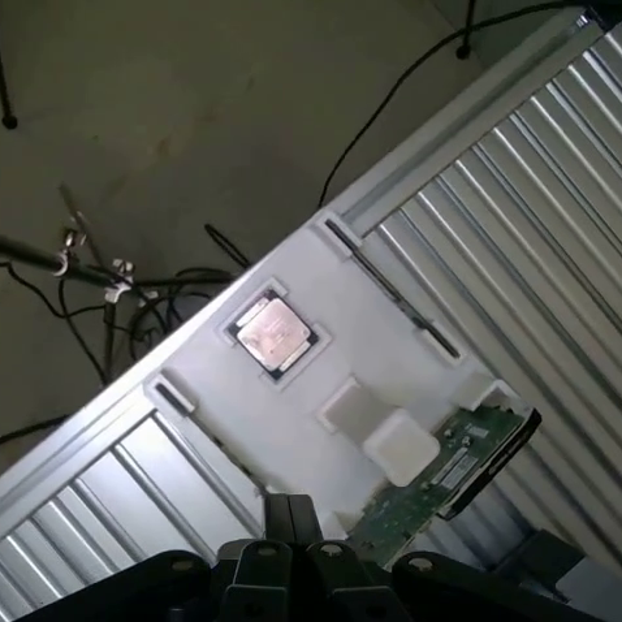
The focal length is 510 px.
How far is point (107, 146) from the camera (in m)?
1.261
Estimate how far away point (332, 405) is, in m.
0.375
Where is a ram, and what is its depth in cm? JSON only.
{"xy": [448, 471], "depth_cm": 32.5}
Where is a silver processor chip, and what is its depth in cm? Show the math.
Pixel: (275, 332)
Edge pixels: (247, 307), (299, 359)
Size in the image = √((299 − 247)² + (359 − 307)²) = 74 px
Actual size ≈ 5.3 cm
Depth = focal length × actual size ÷ size in the image = 510 × 5.3 ÷ 74 = 36.5 cm
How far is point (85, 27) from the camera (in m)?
1.278
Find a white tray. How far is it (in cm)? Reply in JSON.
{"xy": [342, 327], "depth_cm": 38.2}
